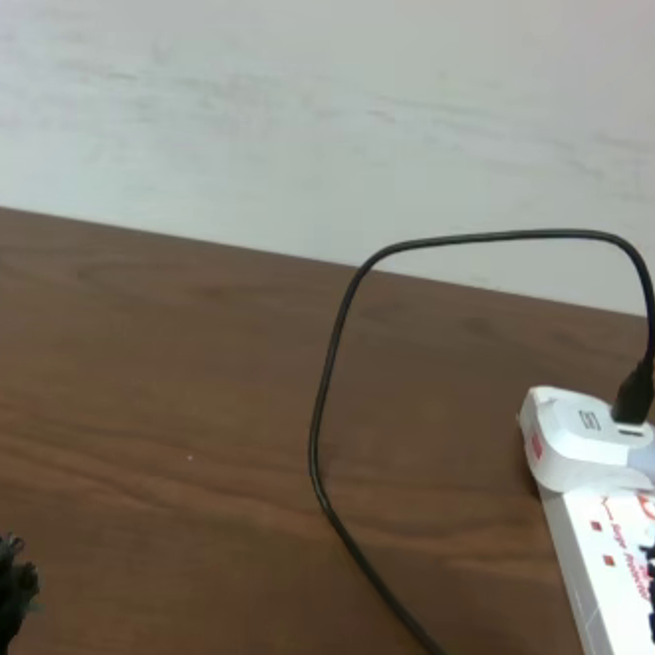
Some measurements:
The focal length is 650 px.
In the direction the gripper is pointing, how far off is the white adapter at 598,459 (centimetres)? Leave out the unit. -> 20.5
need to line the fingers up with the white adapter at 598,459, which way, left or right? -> right
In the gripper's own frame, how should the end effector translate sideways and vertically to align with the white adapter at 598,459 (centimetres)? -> right by 13.8, down by 11.4
